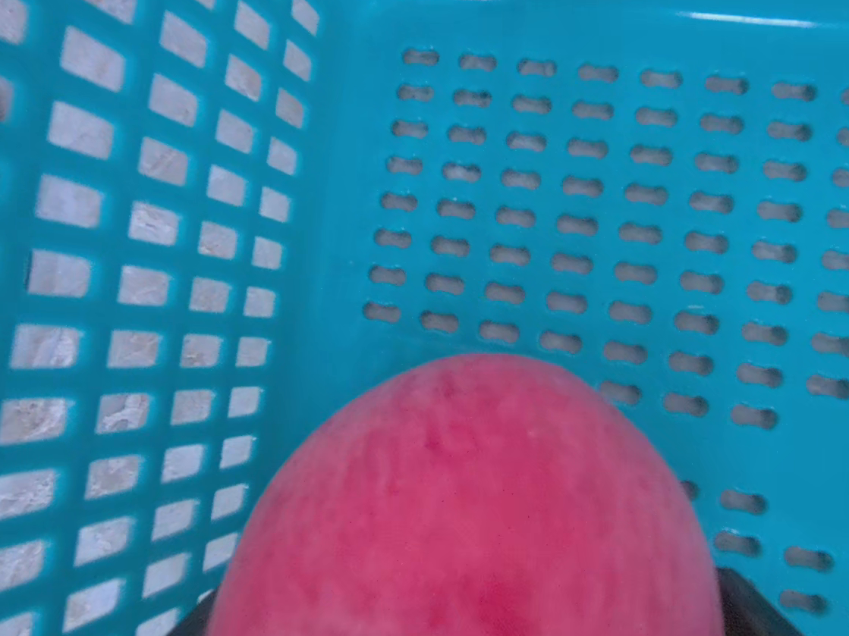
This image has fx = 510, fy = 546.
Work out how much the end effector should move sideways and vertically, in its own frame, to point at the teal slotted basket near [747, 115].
Right: 6.3 cm, then up: 6.8 cm.
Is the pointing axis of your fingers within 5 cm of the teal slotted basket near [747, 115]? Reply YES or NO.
NO.
